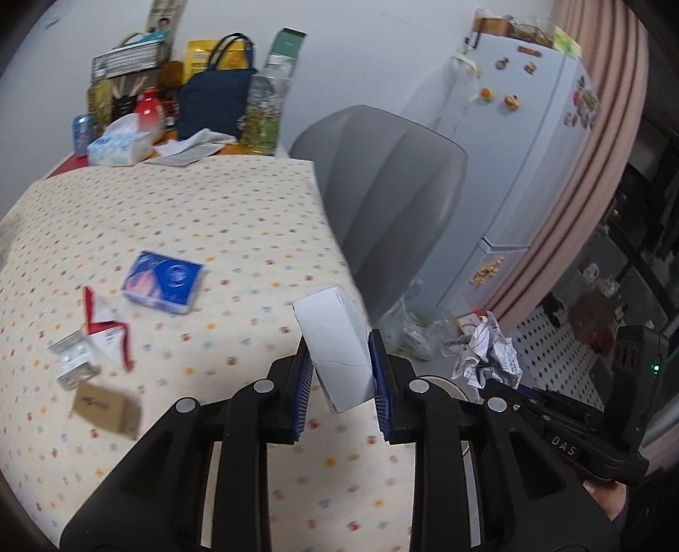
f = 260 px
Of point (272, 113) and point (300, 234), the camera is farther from point (272, 113).
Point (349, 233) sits 71.2 cm from the camera.
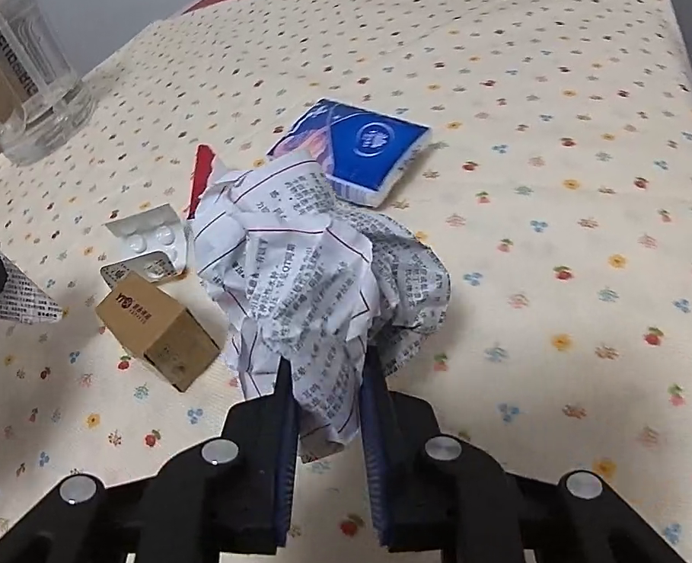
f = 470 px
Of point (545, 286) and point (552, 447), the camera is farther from point (545, 286).
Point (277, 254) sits 11.7 cm from the camera.
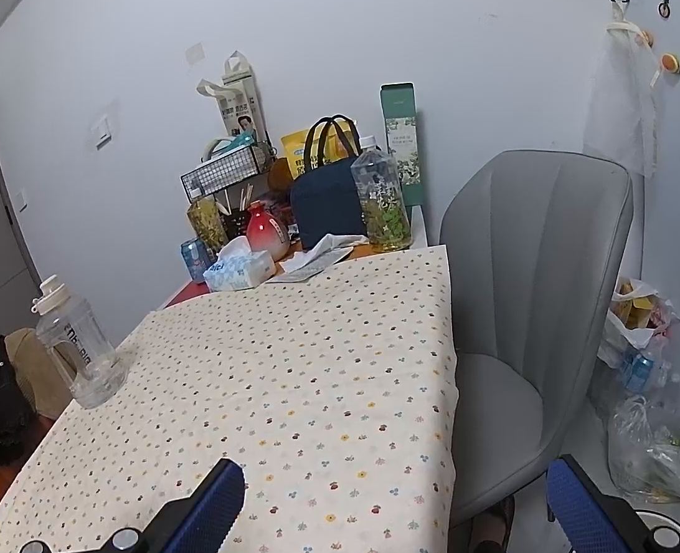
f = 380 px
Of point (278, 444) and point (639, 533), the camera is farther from point (278, 444).
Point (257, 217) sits 89.5 cm from the camera.
